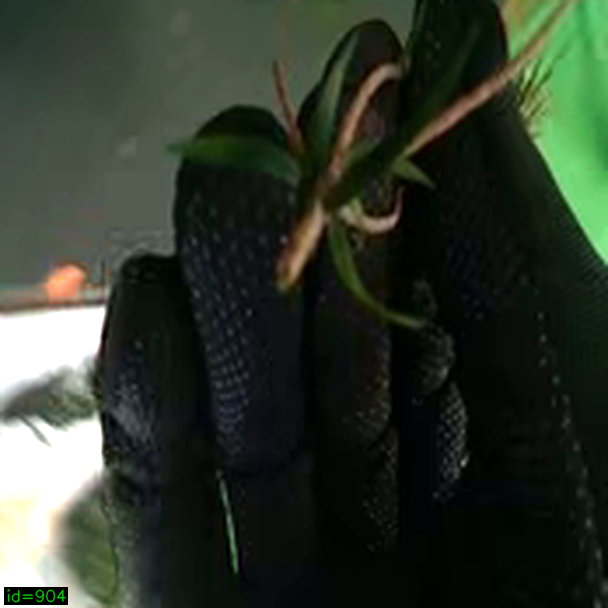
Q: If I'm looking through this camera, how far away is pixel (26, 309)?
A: ~16.4 cm
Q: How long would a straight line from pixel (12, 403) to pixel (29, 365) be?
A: ~2.7 cm
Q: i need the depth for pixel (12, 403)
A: ~20.9 cm
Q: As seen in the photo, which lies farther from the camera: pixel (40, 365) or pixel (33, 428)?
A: Pixel (33, 428)
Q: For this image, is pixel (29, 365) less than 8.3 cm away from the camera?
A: Nope
